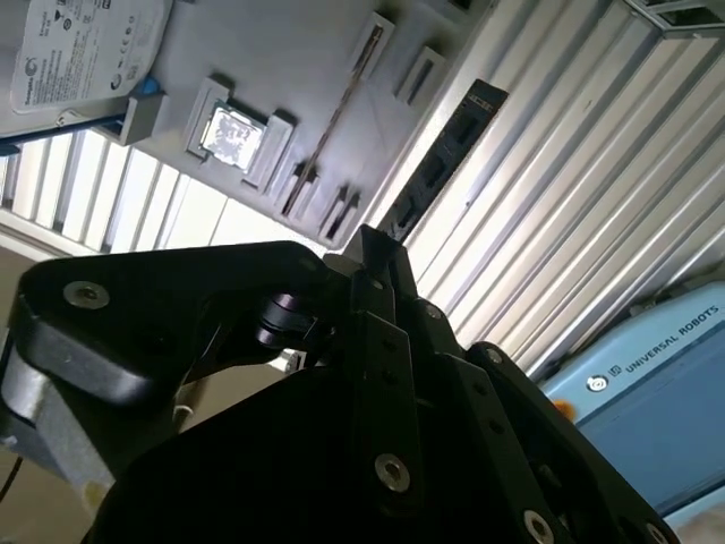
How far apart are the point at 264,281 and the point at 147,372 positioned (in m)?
0.035

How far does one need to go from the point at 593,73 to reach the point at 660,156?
8.1cm

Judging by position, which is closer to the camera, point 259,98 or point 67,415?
point 67,415

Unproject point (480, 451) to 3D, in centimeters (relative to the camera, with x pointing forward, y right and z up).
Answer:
(7.3, 2.0, -3.0)

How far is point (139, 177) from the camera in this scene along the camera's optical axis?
338 mm

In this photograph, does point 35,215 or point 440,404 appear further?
point 35,215

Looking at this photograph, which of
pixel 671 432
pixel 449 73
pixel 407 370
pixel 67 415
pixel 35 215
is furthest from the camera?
pixel 671 432

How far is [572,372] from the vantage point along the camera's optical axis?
14.62 inches

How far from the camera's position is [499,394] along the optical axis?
105 millimetres

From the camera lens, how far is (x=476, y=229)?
34.5 centimetres

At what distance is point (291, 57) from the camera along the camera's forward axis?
28.7 cm

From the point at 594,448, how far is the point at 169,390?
84 mm

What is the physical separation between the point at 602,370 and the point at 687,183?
15.6cm

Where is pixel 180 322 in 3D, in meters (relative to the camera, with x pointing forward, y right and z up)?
(0.077, -0.031, -0.009)

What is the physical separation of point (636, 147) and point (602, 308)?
0.133 meters

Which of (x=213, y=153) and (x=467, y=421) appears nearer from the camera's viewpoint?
(x=467, y=421)

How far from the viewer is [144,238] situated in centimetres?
36.2

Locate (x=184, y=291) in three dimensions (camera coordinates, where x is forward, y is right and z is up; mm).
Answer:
(83, -33, -4)

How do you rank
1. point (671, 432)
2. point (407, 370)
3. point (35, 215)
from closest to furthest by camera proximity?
point (407, 370) < point (35, 215) < point (671, 432)

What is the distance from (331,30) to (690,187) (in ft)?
0.910

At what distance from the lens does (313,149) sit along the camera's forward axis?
12.31 inches

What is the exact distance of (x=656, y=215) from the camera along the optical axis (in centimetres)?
33.4

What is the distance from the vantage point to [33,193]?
0.348 meters
